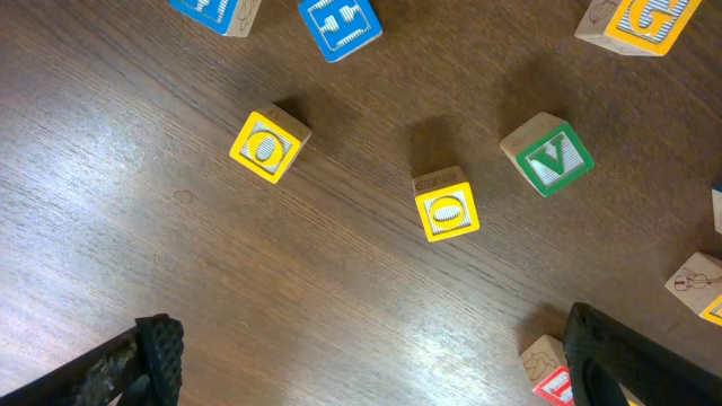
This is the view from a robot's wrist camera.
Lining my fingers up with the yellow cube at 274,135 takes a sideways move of 0.045 m to the left.
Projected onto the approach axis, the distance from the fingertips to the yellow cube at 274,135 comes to 0.119 m.
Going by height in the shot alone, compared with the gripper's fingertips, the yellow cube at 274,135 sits higher.
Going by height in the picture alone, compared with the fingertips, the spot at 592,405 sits lower.
